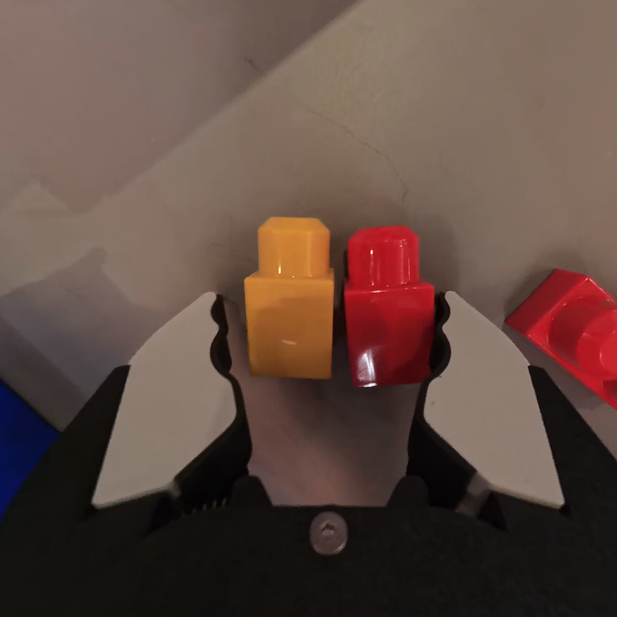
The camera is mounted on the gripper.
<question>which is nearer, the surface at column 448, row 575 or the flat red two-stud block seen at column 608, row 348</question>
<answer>The surface at column 448, row 575</answer>
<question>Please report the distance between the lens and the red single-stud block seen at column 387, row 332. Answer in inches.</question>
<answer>~4.4 in</answer>
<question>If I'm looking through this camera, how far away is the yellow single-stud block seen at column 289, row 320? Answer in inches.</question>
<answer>~4.5 in</answer>
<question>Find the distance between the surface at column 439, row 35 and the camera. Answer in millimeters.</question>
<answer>~112 mm</answer>
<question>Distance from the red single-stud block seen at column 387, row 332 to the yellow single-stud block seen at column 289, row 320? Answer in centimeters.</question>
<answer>~3.6 cm</answer>
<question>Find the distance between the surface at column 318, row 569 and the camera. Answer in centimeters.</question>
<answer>~4.4 cm</answer>
